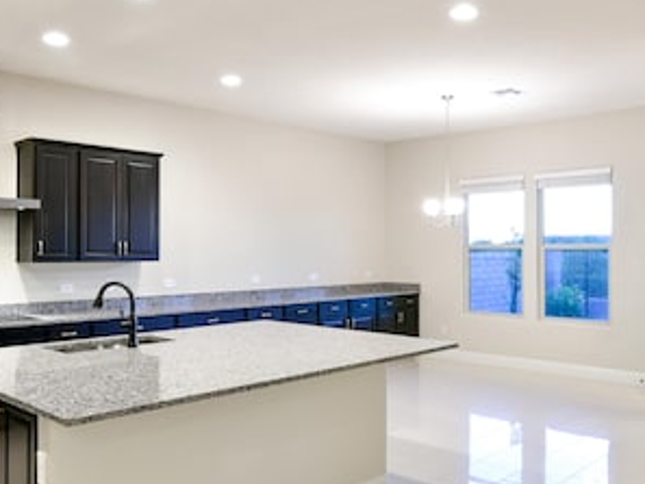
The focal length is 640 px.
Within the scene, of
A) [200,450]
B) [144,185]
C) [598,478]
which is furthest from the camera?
[144,185]

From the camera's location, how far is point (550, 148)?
23.2 ft

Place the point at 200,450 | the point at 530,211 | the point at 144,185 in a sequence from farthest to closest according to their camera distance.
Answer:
the point at 530,211 > the point at 144,185 > the point at 200,450

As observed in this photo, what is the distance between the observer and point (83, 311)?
5534mm

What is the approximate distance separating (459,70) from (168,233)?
10.4 feet

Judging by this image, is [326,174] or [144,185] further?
[326,174]

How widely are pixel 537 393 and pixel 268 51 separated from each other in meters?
4.01

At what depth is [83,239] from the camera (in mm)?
5399

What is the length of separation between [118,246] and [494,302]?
174 inches

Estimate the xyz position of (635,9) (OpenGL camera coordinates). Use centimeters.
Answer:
(191, 141, -379)

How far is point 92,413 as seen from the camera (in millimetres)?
2088

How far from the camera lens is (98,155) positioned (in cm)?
551

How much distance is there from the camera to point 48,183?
5.21m

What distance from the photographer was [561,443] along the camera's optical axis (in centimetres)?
452

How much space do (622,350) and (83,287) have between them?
17.5ft

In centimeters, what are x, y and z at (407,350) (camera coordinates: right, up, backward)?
(44, -56, -325)

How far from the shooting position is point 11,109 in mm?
5338

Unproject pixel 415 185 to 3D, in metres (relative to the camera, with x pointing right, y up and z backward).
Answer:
(1.25, 0.75, -8.37)

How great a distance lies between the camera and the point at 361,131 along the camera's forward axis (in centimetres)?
787

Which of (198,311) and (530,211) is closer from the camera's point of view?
(198,311)

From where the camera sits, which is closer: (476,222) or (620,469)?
(620,469)

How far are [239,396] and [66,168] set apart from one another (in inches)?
126

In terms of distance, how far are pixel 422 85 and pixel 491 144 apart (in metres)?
2.32
